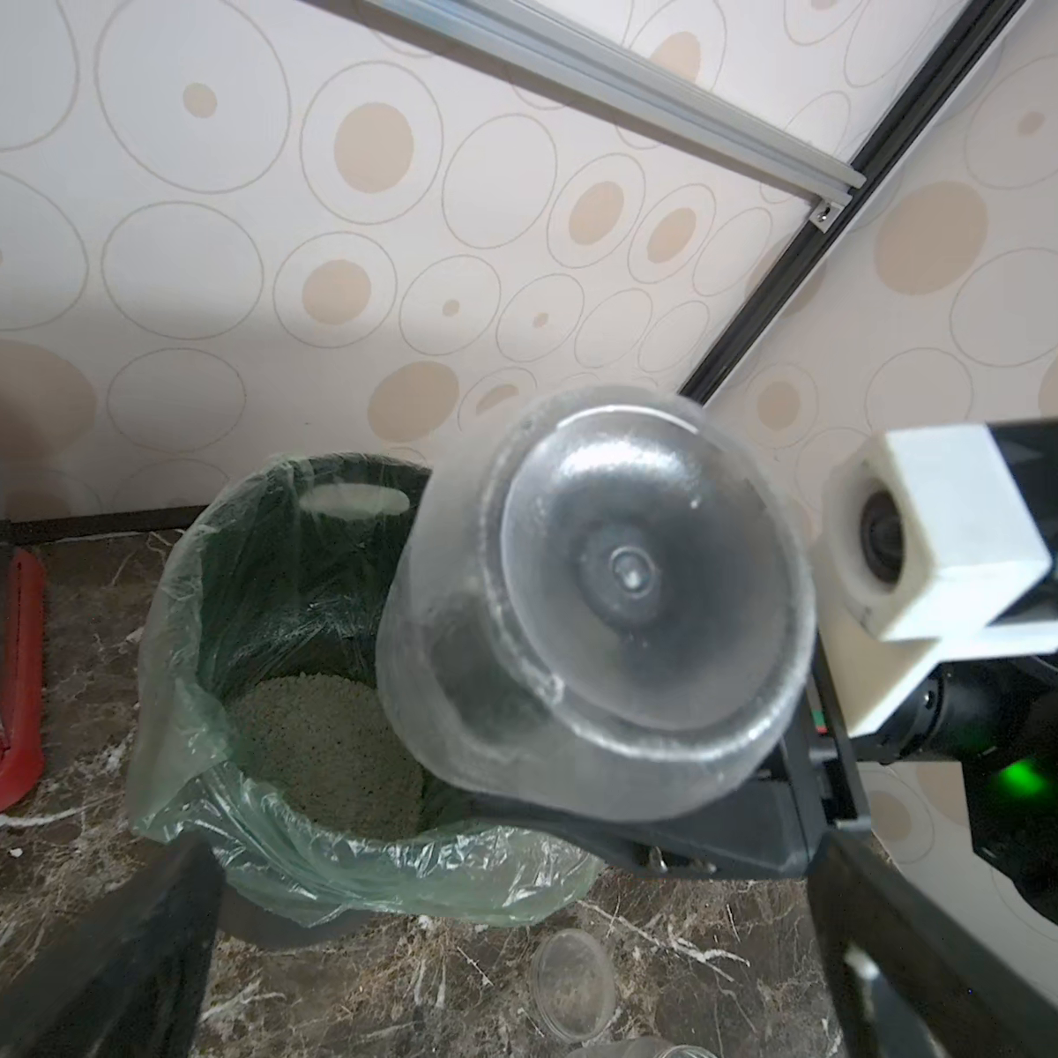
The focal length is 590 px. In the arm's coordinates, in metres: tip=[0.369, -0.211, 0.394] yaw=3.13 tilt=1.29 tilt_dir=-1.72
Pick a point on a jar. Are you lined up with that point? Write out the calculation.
Jar: pixel (598, 605)
Where the gripper would land if it went straight down: below the picture
Error right in the picture ≈ 0.001 m
Error up in the picture ≈ 0.027 m
Picture right, in the arm's axes = (cos(yaw), sin(yaw)) = (cos(3.13), sin(3.13)) = (-1.000, 0.012)
Picture up, in the arm's axes = (-sin(yaw), cos(yaw)) = (-0.012, -1.000)
Move = error right × picture right + error up × picture up = 0.001 × (-1.000, 0.012) + 0.027 × (-0.012, -1.000) = (-0.001, -0.027) m
Goal = tip + move = (0.369, -0.211) + (-0.001, -0.027) = (0.368, -0.238) m
Distance to move = √((-0.001)² + (-0.027)²) = 0.027 m
Lined up (within 0.02 m)? 0.027 ≥ 0.02, so no
